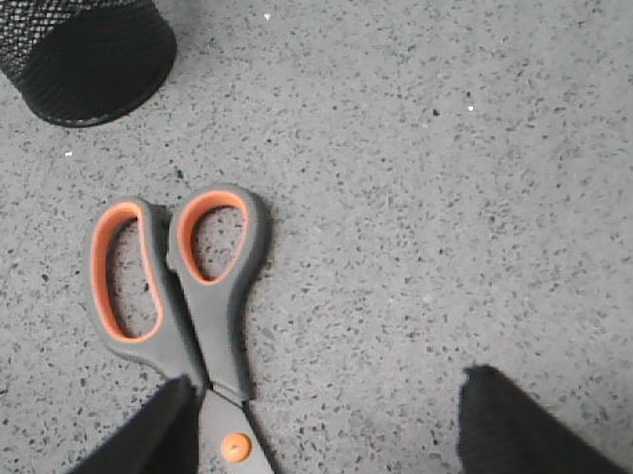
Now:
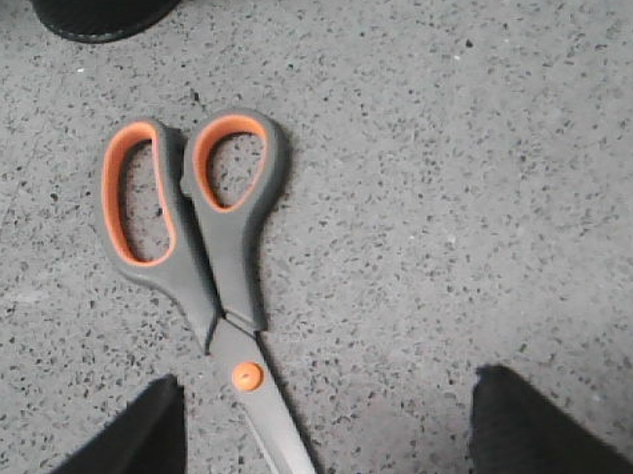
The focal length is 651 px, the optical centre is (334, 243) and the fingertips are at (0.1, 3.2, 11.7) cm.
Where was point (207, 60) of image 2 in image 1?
[189, 139]
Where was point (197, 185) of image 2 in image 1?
[182, 259]
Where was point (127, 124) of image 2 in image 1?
[113, 203]
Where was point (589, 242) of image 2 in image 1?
[560, 297]
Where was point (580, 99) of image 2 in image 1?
[542, 160]
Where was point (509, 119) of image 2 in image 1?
[477, 182]
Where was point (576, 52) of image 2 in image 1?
[536, 116]
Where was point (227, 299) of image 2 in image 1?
[213, 371]
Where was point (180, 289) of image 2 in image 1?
[168, 363]
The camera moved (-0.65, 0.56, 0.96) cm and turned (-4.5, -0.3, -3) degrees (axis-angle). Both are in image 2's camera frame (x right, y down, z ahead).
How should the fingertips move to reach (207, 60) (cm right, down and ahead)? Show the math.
Match in image 1: (189, 139)
Lens distortion: small
With the camera's turn undone = (189, 139) rotated by (4.5, 0.3, 3) degrees = (197, 78)
Parallax in y = 78 − 60 = 18 px
Pixels from centre = 78 − 243 = -165 px
Depth = (focal length × move down − pixels from centre × move ahead) ÷ parallax = (651 × 0.56 − (-165) × 0.96) ÷ 18 = (364.56 − (-158.4)) ÷ 18 = 522.96 ÷ 18 = 29.1 cm
Right of the camera = (x − centre x) × depth ÷ focal length = (207 − 334) × 29.1 ÷ 651 = -5.7 cm
Down from the camera = (y − centre y) × depth ÷ focal length = (60 − 243) × 29.1 ÷ 651 = -8.2 cm
From the fingertips = (right, down, depth) − fingertips = (-5.7, -8.2, 29.1) − (0.1, 3.2, 11.7) = (-5.8, -11.4, 17.4) cm
Between the fingers? no
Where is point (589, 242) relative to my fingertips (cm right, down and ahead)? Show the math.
Match in image 1: (560, 297)
Lens distortion: small
With the camera's turn undone = (560, 297) rotated by (4.5, 0.3, 3) degrees = (561, 258)
Parallax in x = 561 − 589 = -28 px
Pixels from centre = 561 − 334 = 227 px
Depth = (focal length × move right − pixels from centre × move ahead) ÷ parallax = (651 × (-0.65) − 227 × 0.96) ÷ (-28) = (-423.15 − 217.92) ÷ (-28) = -641.07 ÷ (-28) = 22.9 cm
Right of the camera = (x − centre x) × depth ÷ focal length = (589 − 334) × 22.9 ÷ 651 = 9.0 cm
Down from the camera = (y − centre y) × depth ÷ focal length = (242 − 243) × 22.9 ÷ 651 = 0.0 cm
From the fingertips = (right, down, depth) − fingertips = (9.0, 0.0, 22.9) − (0.1, 3.2, 11.7) = (8.9, -3.2, 11.2) cm
Between the fingers? no
